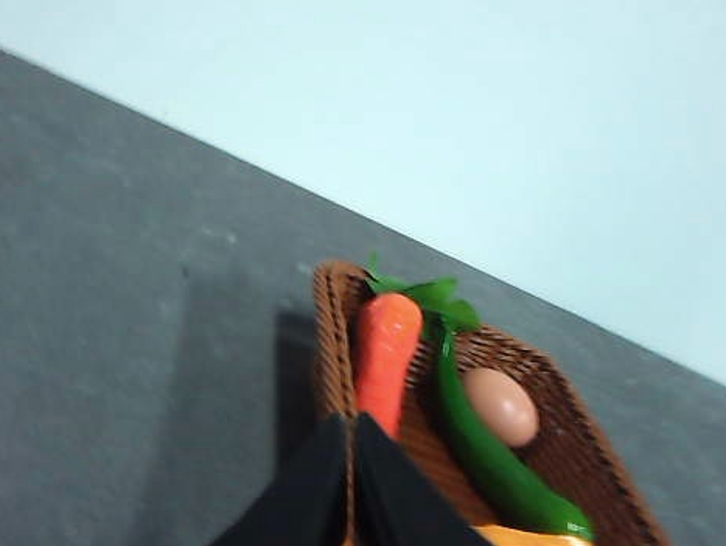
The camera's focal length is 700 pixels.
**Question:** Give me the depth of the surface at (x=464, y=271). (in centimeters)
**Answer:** That's 80.8 centimeters.

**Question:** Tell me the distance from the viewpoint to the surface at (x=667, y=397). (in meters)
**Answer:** Close to 0.796 meters.

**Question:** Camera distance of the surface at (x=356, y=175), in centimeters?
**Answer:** It's roughly 77.2 centimeters from the lens.

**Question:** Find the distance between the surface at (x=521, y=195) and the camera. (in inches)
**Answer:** It's roughly 31.8 inches from the lens.

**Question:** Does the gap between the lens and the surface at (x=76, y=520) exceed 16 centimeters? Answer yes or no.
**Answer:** yes

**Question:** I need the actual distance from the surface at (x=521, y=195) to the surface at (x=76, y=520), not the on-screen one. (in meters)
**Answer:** Approximately 0.632 meters.

